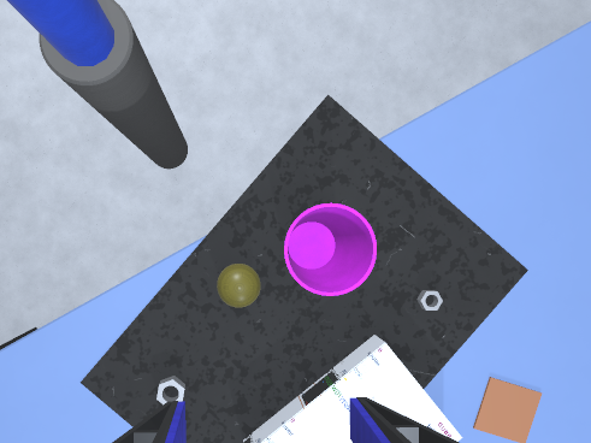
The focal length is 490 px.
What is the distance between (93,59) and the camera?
1.440ft

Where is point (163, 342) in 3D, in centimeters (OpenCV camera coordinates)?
(-13.4, 12.2, 47.8)

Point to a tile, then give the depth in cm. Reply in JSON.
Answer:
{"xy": [507, 411], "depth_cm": 52.5}

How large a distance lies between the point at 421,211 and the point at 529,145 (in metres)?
0.127

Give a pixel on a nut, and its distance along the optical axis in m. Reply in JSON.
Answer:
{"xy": [172, 383], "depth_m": 0.465}

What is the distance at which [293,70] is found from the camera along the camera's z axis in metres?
1.168

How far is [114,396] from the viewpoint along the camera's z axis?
470 mm

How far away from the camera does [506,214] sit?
53.0 cm

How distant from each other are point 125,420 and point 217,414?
0.093 metres

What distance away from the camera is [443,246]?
0.519 metres

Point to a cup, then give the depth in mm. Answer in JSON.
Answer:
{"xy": [330, 249], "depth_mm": 499}

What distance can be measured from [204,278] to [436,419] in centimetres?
26.0

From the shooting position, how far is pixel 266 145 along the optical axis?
1.157 metres

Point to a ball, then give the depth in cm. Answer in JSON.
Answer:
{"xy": [238, 285], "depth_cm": 44.7}

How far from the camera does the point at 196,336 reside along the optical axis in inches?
19.00

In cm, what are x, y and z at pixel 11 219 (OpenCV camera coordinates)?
(-66.3, -0.5, 107.0)

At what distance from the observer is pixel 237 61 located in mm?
1150
